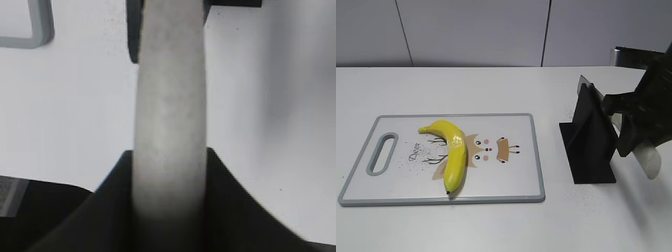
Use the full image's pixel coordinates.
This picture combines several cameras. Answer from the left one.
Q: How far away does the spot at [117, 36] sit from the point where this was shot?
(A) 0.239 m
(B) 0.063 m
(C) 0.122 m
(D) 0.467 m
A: A
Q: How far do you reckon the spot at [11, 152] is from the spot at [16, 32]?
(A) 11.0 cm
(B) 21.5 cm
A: A
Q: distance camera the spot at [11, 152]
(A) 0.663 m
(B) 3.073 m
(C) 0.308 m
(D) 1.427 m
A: C
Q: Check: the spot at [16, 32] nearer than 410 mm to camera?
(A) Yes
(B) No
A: A
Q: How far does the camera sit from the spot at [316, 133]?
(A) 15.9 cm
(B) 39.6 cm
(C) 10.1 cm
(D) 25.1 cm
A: D
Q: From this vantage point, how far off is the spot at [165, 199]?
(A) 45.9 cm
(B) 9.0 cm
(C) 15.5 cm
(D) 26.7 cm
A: B
